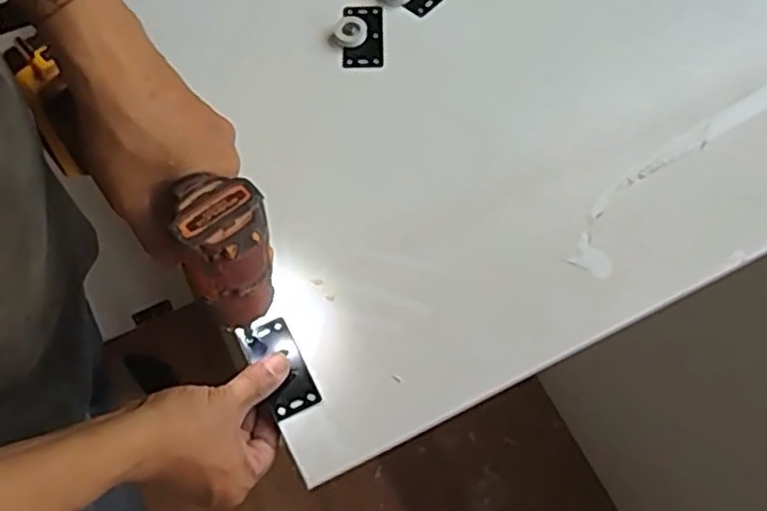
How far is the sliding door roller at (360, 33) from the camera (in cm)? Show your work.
Edges: (356, 6), (356, 69)
Actual size ≈ 5.9 cm
Size in pixels = 69 - 6 = 63 px
Focal length ≈ 720 px
Distance from the camera = focal length × actual size / size in pixels = 720 × 5.9 / 63 = 67.4 cm
